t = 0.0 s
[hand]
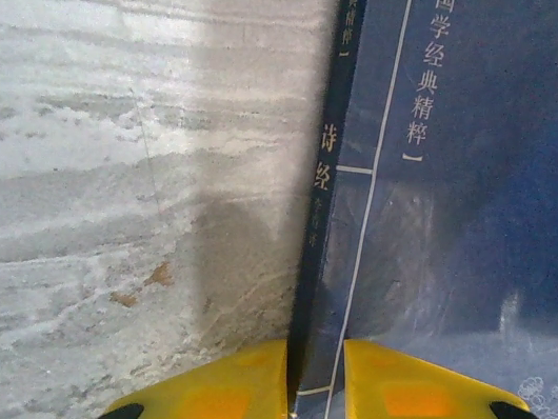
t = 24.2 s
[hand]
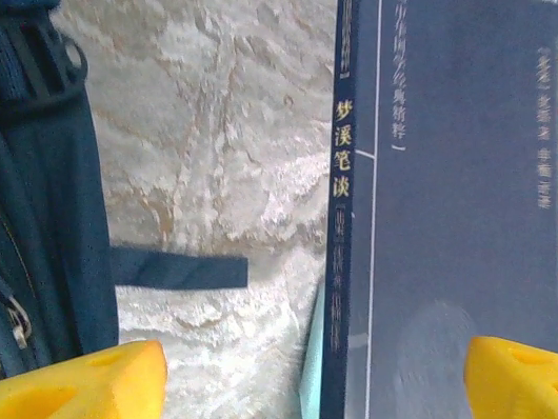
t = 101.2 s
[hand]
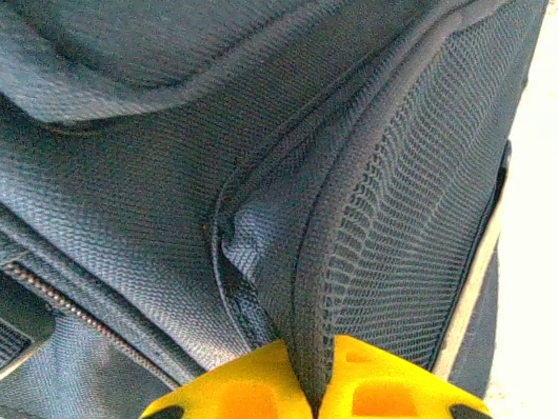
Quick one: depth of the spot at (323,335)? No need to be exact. About 74 millimetres.
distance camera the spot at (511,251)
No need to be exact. About 635 millimetres.
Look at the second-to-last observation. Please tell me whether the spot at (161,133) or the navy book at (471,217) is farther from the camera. The spot at (161,133).
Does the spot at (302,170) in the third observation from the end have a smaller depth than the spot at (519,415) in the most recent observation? Yes.
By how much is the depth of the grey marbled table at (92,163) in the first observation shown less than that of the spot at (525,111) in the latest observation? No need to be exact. 623 millimetres.
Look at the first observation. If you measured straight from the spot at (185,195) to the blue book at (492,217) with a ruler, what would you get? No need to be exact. About 68 millimetres.
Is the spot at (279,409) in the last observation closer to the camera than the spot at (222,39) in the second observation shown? Yes.
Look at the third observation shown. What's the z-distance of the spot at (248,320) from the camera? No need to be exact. About 99 millimetres.
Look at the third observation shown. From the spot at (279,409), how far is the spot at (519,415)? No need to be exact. About 665 millimetres.
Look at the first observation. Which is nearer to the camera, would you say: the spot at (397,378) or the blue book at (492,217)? The spot at (397,378).
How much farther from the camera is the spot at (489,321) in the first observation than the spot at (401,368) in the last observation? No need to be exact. 25 millimetres.
